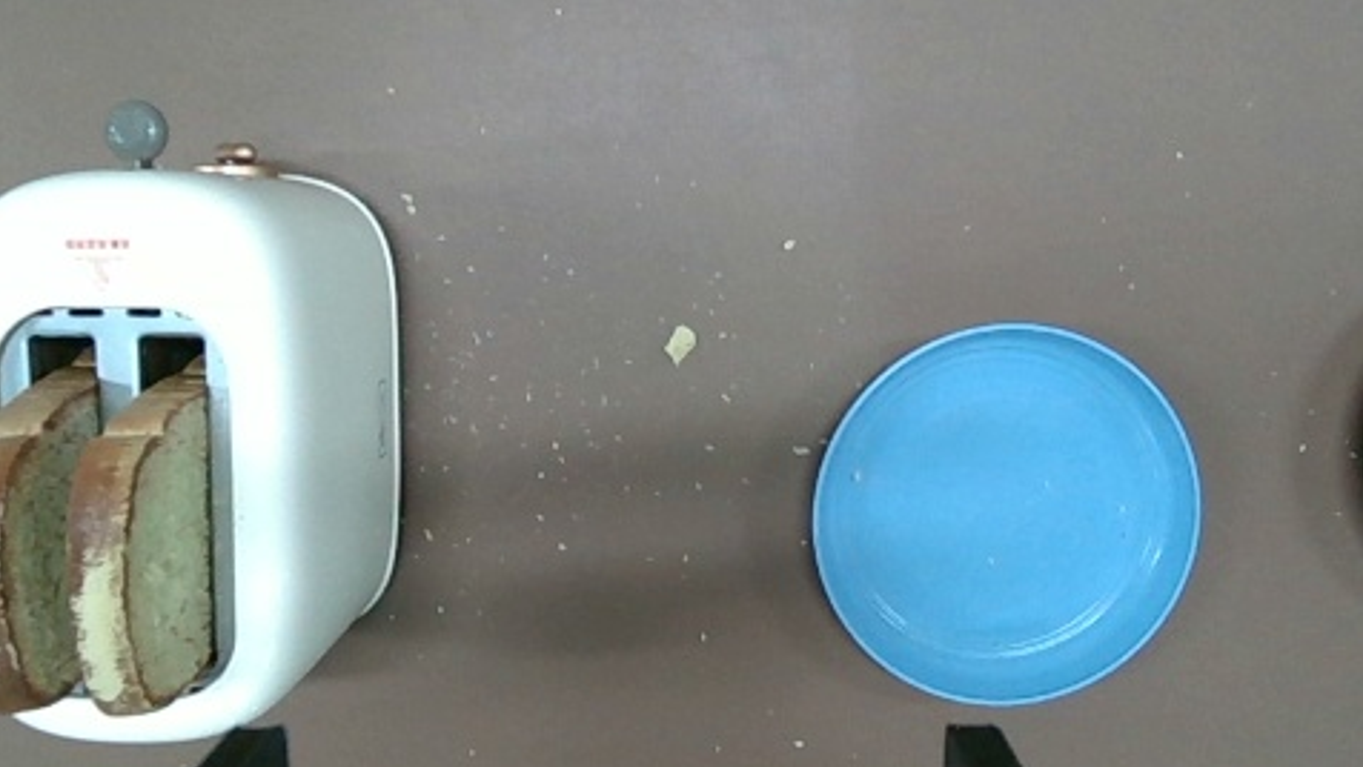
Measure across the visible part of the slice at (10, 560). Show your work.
True span: about 10.6 cm
Edges: (0, 711), (22, 394)
Span in pixels = sqrt((22 - 0)^2 + (711 - 394)^2) = 318 px
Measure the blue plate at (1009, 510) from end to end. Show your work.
True span: about 19.6 cm
Edges: (814, 513), (1198, 513)
Span in pixels = 1198 - 814 = 384 px
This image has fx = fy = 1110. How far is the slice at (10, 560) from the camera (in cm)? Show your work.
Distance = focal length * true span / span in pixels = 1110 * 10.6 / 318 = 37.0 cm
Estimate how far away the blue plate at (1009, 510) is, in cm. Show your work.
Distance = focal length * true span / span in pixels = 1110 * 19.6 / 384 = 56.7 cm
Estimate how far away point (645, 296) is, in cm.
57.1
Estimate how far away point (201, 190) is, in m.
0.415
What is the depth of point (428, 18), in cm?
55.6
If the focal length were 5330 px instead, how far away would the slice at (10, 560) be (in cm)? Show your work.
Distance = focal length * true span / span in pixels = 5330 * 10.6 / 318 = 177.7 cm
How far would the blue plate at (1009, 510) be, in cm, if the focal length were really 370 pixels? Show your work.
Distance = focal length * true span / span in pixels = 370 * 19.6 / 384 = 18.9 cm
